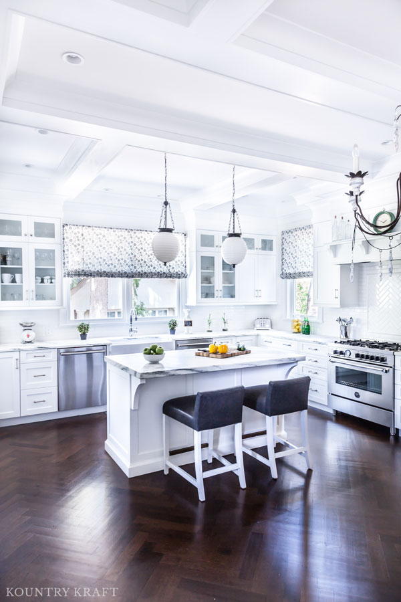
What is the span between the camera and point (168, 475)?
3506 millimetres

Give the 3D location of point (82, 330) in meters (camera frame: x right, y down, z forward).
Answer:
(-1.64, 0.40, 5.58)

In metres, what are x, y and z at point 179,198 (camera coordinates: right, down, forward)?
(-0.33, -1.63, 6.38)

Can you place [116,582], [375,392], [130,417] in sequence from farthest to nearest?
1. [375,392]
2. [130,417]
3. [116,582]

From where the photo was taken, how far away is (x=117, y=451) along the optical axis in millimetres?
3752

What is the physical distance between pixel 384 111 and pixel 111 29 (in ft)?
7.39

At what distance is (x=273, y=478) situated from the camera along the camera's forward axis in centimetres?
342

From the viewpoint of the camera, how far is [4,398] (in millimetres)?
4785

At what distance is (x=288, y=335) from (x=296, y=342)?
24cm

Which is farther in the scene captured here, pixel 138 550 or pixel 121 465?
pixel 121 465

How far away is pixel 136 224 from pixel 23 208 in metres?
1.66

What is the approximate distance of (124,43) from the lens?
2318 mm

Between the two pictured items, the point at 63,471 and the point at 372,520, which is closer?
the point at 372,520

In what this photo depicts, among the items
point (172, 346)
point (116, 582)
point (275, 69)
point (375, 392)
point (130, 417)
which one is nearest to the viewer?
point (116, 582)

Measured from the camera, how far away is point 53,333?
5645 millimetres

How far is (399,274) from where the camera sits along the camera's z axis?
16.5 ft

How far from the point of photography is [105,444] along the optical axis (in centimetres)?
407

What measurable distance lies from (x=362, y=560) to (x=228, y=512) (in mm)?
924

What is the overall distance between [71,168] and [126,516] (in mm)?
3544

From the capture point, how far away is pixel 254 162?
3951 millimetres

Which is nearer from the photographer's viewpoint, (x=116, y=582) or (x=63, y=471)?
(x=116, y=582)

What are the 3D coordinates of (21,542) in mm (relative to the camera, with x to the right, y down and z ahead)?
(-1143, 1534, 2555)

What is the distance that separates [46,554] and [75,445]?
178 centimetres
